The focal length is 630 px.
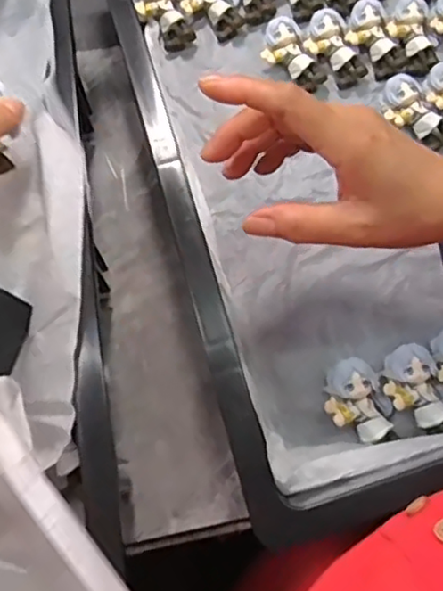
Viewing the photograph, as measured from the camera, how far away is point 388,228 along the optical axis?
31.1cm

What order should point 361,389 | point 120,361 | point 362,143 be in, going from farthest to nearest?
point 120,361 > point 361,389 > point 362,143

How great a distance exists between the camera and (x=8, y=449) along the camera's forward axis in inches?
11.36

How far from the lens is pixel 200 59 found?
1.625 feet

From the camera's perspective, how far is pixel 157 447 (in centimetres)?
42.2

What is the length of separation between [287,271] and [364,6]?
0.726 feet

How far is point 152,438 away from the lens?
1.388ft

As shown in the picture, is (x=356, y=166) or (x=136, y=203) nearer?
(x=356, y=166)

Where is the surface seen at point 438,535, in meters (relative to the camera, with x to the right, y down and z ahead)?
(0.091, 0.099, 0.271)

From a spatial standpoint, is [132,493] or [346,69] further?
[346,69]

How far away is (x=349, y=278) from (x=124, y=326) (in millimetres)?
160

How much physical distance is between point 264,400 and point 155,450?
0.250ft

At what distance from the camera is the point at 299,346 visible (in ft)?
1.399

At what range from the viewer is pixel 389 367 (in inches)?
16.12

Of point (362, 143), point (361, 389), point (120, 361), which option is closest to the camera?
point (362, 143)

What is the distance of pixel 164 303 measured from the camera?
0.446 metres

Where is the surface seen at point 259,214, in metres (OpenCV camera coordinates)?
(0.020, -0.042, 0.324)

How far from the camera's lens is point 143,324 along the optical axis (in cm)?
44.4

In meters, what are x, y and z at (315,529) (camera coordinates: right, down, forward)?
(0.046, 0.111, 0.316)

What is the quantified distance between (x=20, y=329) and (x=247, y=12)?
31.9 centimetres

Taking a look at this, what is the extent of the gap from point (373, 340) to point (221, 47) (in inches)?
10.30

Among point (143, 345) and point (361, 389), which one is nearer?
point (361, 389)

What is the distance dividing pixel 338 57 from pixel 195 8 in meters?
0.121
